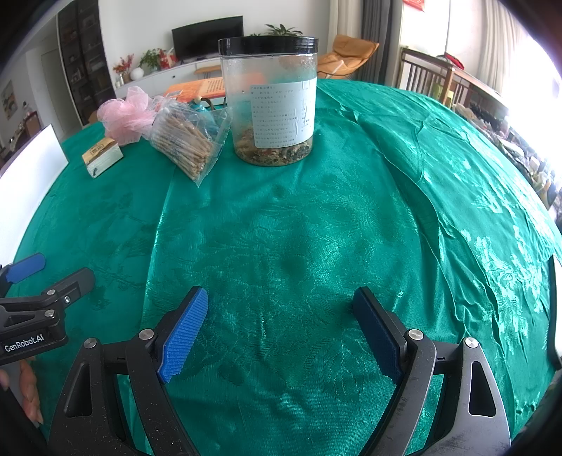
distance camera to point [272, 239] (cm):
14.7
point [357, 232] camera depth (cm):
14.8
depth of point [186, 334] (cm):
8.3
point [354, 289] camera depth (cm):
12.2
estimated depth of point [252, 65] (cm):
12.7
